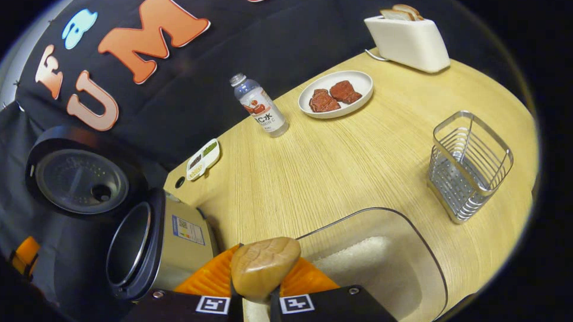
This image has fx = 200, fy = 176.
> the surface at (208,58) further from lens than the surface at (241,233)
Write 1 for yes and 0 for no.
1
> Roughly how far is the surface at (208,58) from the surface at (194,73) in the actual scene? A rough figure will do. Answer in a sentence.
The Euclidean distance from the surface at (208,58) to the surface at (194,73) measures 8cm.
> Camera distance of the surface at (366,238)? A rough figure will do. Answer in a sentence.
From where the picture was taken, the surface at (366,238) is about 22cm away.
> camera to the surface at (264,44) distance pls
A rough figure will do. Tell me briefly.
The surface at (264,44) appears at a camera distance of 53cm.
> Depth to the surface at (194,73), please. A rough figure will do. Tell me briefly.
The surface at (194,73) lies at roughly 54cm from the camera.
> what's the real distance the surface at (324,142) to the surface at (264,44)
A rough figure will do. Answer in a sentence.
The distance from the surface at (324,142) to the surface at (264,44) is 44cm.
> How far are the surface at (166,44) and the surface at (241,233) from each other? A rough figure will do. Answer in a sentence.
The straight-line distance between the surface at (166,44) and the surface at (241,233) is 69cm.
